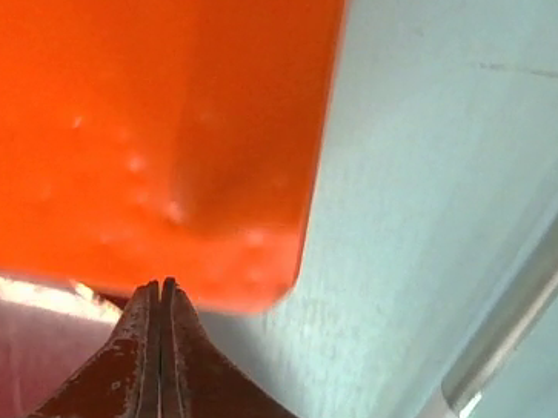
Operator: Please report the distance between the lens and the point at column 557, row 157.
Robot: 21.4cm
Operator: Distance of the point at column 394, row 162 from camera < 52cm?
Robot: Yep
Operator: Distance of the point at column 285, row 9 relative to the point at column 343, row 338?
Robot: 14.2cm
